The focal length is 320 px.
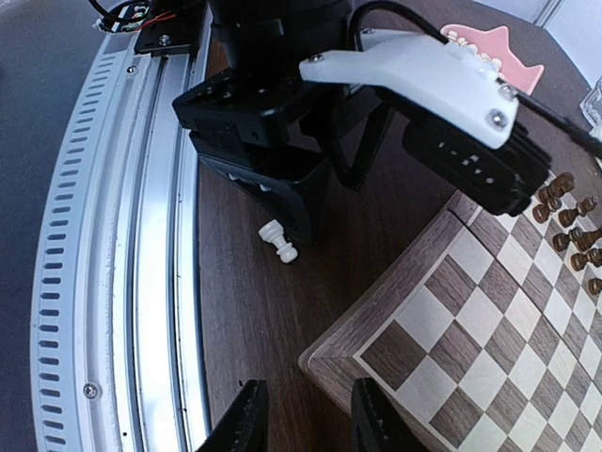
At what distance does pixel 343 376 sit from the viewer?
0.159m

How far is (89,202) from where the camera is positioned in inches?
7.84

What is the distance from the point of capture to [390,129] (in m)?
0.266

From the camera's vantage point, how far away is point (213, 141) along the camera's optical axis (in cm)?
12.5

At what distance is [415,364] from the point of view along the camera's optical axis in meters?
0.166

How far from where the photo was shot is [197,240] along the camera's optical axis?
204 millimetres

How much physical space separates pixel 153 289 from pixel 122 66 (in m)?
0.228

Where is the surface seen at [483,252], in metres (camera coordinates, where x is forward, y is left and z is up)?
(0.201, -0.125, -0.021)

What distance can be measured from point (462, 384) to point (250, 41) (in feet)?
0.696

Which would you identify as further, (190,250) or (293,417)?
(190,250)

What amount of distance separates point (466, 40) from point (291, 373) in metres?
0.404

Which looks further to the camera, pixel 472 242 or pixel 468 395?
pixel 472 242

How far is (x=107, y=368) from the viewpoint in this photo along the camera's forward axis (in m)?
0.159

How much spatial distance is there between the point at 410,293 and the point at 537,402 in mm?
135

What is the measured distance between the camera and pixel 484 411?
0.515 feet

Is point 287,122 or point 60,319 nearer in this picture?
point 287,122

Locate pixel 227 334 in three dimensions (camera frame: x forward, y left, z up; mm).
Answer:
(183, 48, -68)

